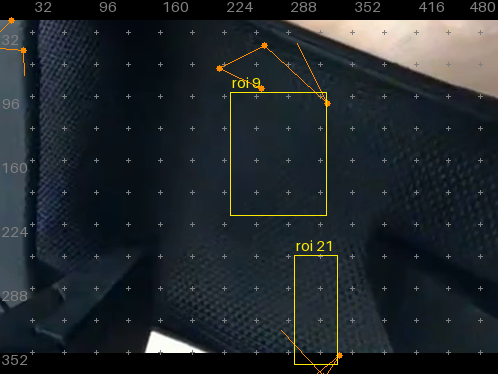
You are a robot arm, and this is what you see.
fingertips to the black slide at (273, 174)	0.8 in
